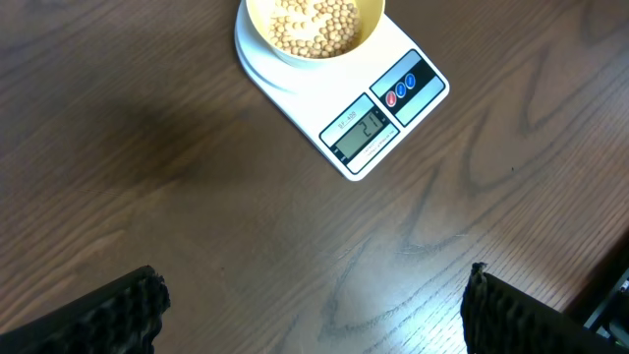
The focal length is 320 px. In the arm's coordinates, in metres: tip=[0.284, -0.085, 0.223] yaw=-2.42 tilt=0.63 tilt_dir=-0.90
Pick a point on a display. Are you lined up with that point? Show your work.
Display: at (368, 127)
Where the gripper would land, going straight down: (306, 249)
Offset right in the image ~ 0.061 m
Offset up in the image ~ 0.124 m
Image right, in the arm's axes = (cos(yaw), sin(yaw)) = (cos(-2.42), sin(-2.42)) = (-0.751, -0.661)
Image up, in the arm's axes = (-sin(yaw), cos(yaw)) = (0.661, -0.751)
Move = offset right * image right + offset up * image up = 0.061 * (-0.751, -0.661) + 0.124 * (0.661, -0.751) = (0.036, -0.133) m
New position = tip + move = (0.284, -0.085) + (0.036, -0.133) = (0.320, -0.218) m
Length of the move = sqrt(0.036**2 + (-0.133)**2) = 0.138 m
Lined up (within 0.02 m)? 0.138 >= 0.02, so no
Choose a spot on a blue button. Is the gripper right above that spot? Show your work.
Blue button: at (409, 80)
Where the gripper would land, going straight down: (306, 249)
Offset right in the image ~ 0.105 m
Offset up in the image ~ 0.177 m
Image right, in the arm's axes = (cos(yaw), sin(yaw)) = (cos(-2.42), sin(-2.42)) = (-0.751, -0.661)
Image up, in the arm's axes = (-sin(yaw), cos(yaw)) = (0.661, -0.751)
Move = offset right * image right + offset up * image up = 0.105 * (-0.751, -0.661) + 0.177 * (0.661, -0.751) = (0.038, -0.202) m
New position = tip + move = (0.284, -0.085) + (0.038, -0.202) = (0.322, -0.287) m
Length of the move = sqrt(0.038**2 + (-0.202)**2) = 0.206 m
Lined up (within 0.02 m)? 0.206 >= 0.02, so no
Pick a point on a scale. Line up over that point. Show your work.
Scale: at (357, 102)
Where the gripper would land, going straight down: (306, 249)
Offset right in the image ~ 0.049 m
Offset up in the image ~ 0.148 m
Image right, in the arm's axes = (cos(yaw), sin(yaw)) = (cos(-2.42), sin(-2.42)) = (-0.751, -0.661)
Image up, in the arm's axes = (-sin(yaw), cos(yaw)) = (0.661, -0.751)
Move = offset right * image right + offset up * image up = 0.049 * (-0.751, -0.661) + 0.148 * (0.661, -0.751) = (0.061, -0.144) m
New position = tip + move = (0.284, -0.085) + (0.061, -0.144) = (0.345, -0.229) m
Length of the move = sqrt(0.061**2 + (-0.144)**2) = 0.156 m
Already lined up (within 0.02 m)? 0.156 >= 0.02, so no
